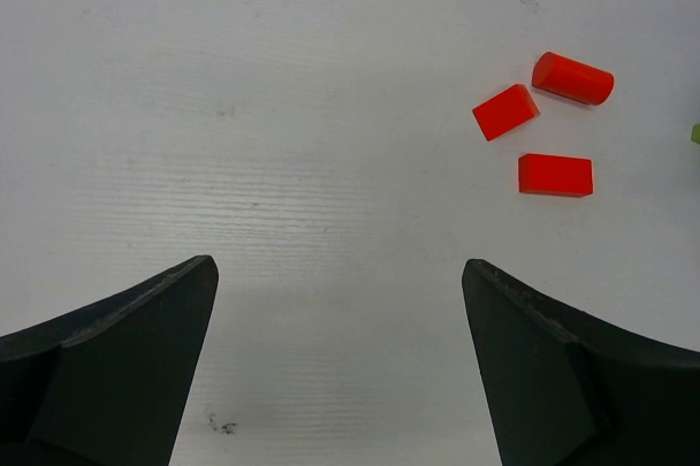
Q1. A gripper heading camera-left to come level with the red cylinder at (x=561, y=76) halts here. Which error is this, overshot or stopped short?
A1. overshot

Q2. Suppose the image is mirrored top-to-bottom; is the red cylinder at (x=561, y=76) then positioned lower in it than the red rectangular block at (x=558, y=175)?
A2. yes

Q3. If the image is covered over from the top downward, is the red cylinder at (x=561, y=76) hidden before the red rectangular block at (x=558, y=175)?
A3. yes

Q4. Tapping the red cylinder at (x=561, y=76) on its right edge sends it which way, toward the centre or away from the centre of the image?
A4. toward the centre

